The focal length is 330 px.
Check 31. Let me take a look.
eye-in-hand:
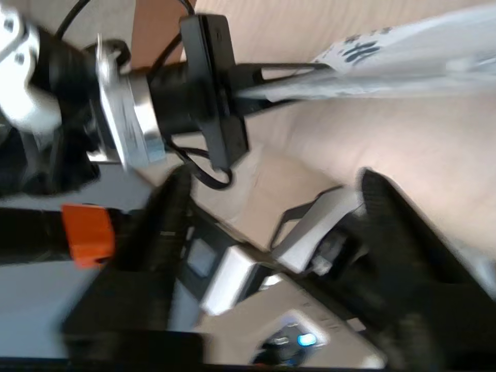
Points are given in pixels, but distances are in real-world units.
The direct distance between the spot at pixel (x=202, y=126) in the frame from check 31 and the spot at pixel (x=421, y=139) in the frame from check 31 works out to 158 mm.
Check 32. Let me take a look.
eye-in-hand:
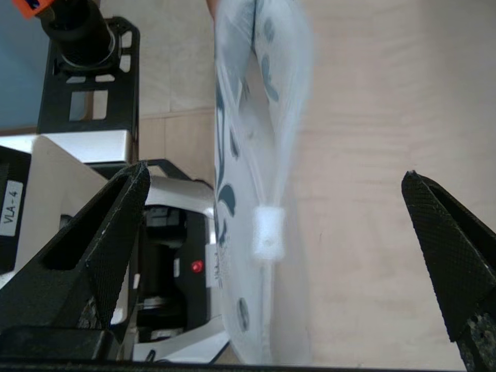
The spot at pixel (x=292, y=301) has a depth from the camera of 279 mm.
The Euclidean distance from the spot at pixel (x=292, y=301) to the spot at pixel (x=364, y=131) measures 178 mm.
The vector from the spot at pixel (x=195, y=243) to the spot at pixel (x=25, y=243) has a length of 619 mm.
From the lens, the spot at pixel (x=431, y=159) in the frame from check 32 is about 317 mm away.
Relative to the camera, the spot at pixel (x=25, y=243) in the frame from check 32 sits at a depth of 247 mm.
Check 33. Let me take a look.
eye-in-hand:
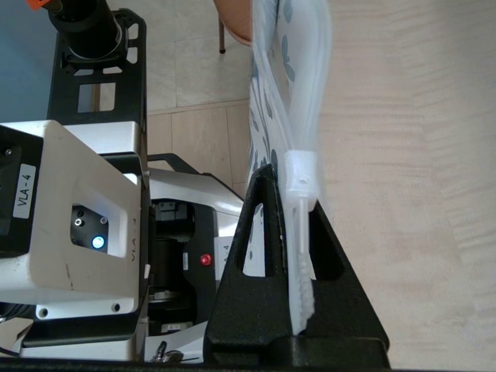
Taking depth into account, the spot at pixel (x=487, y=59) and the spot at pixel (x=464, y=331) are 274 mm apart.
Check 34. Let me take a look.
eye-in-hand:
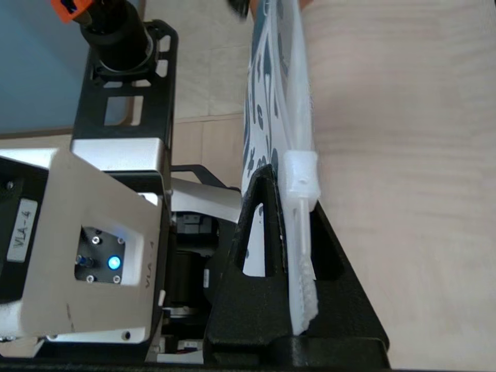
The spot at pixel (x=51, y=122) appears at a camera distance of 1207 mm.
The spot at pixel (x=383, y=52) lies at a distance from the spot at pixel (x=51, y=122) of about 1233 mm.
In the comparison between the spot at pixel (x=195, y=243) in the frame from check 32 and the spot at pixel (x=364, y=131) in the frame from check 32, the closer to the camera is the spot at pixel (x=364, y=131) in the frame from check 32.
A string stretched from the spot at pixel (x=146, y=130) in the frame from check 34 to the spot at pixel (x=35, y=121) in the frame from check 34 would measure 940 mm.
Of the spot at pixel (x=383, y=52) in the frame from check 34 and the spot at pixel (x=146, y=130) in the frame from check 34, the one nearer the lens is the spot at pixel (x=383, y=52) in the frame from check 34.
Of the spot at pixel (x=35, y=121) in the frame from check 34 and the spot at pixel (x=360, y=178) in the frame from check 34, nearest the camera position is the spot at pixel (x=360, y=178) in the frame from check 34.
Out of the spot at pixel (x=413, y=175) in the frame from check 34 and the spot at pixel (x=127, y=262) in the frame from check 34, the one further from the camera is the spot at pixel (x=127, y=262) in the frame from check 34.
